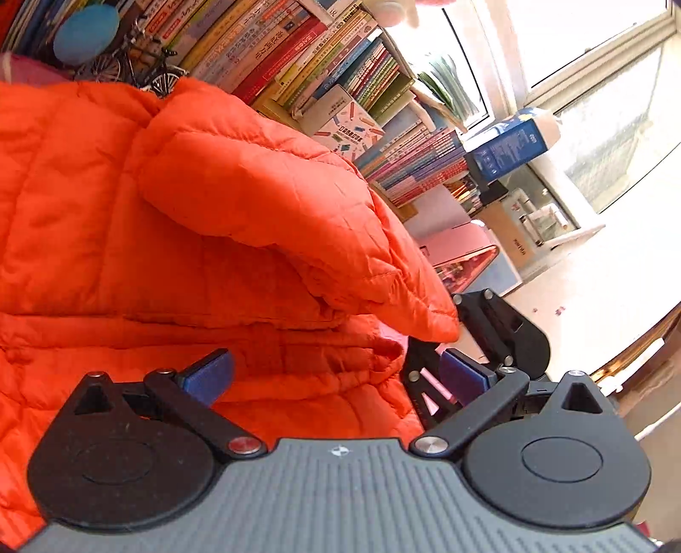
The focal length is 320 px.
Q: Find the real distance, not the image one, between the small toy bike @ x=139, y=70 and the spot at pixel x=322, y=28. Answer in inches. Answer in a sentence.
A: That's roughly 9.3 inches.
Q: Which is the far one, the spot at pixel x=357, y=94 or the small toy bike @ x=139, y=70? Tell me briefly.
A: the spot at pixel x=357, y=94
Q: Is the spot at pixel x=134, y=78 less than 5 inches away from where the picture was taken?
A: No
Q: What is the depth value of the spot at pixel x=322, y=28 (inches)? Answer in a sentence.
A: Its depth is about 12.5 inches.
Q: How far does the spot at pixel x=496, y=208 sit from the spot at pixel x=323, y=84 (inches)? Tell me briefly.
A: 22.8 inches
